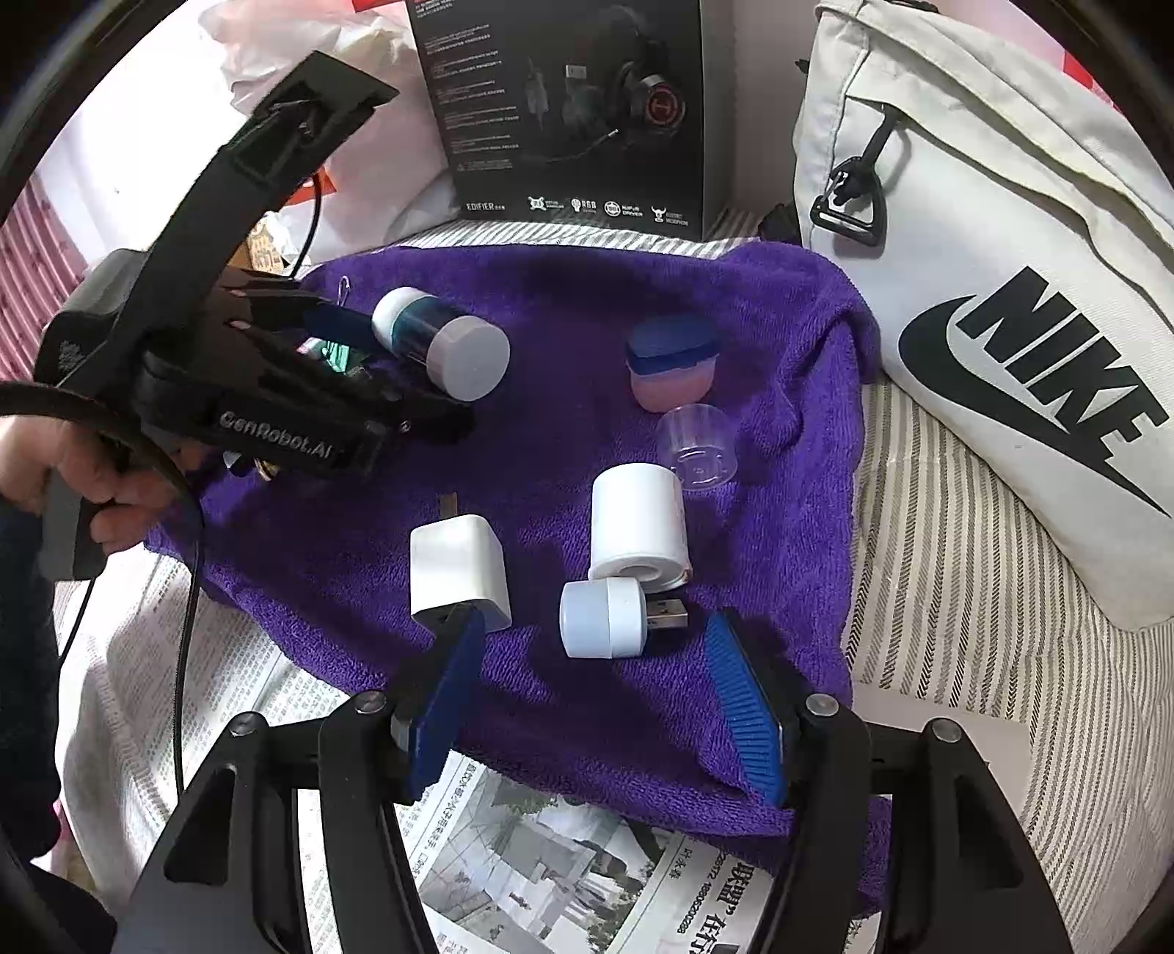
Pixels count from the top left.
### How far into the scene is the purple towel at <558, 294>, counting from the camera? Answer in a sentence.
The depth of the purple towel at <558, 294> is 8.4 inches.

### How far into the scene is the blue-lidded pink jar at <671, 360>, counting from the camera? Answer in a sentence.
The depth of the blue-lidded pink jar at <671, 360> is 6.1 inches.

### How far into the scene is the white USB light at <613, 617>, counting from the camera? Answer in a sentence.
The depth of the white USB light at <613, 617> is 4.5 inches.

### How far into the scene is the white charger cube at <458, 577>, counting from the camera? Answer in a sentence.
The depth of the white charger cube at <458, 577> is 4.8 inches.

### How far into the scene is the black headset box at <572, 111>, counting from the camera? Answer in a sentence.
The depth of the black headset box at <572, 111> is 8.4 inches.

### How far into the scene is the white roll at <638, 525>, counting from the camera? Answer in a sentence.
The depth of the white roll at <638, 525> is 4.8 inches.

